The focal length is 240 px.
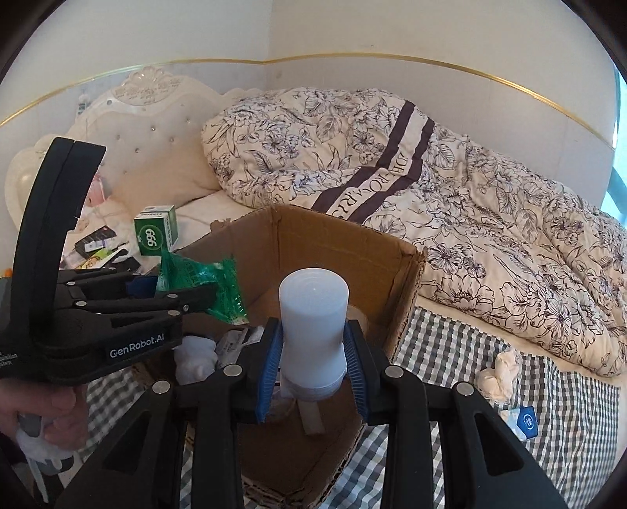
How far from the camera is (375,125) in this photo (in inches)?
23.63

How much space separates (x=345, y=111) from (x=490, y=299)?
0.65 m

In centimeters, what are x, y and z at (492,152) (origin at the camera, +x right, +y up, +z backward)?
(60.1, 37.1, -57.9)

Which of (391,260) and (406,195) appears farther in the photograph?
(406,195)

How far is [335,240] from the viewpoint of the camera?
30.0 cm

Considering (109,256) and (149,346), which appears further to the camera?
(109,256)

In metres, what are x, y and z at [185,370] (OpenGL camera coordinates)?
(-0.120, -0.101, -0.189)

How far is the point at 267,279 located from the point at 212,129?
0.60 m

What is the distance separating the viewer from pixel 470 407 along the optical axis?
0.05m

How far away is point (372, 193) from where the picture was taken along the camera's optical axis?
0.53 meters

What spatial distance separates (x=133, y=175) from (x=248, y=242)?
0.75m

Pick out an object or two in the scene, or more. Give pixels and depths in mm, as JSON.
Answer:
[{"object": "white plastic bottle", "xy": [314, 325], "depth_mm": 103}]

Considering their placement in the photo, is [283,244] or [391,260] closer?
[391,260]

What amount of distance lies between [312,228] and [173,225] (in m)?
0.34

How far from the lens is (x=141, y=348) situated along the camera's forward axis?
8.7cm

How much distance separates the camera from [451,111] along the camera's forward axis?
0.76 metres

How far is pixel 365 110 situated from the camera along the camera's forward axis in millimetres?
608

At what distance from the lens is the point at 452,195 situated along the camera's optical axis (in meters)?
0.56
